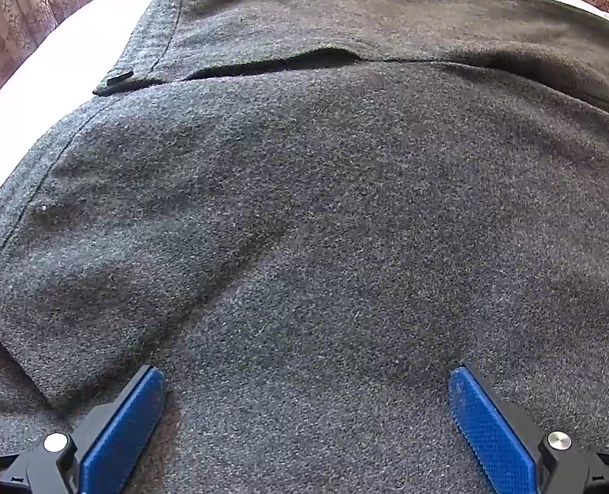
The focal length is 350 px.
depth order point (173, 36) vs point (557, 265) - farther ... point (173, 36)
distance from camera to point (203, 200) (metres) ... 0.14
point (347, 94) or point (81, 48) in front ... point (347, 94)
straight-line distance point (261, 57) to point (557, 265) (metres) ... 0.19
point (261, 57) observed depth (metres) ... 0.19
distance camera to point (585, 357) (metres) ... 0.10
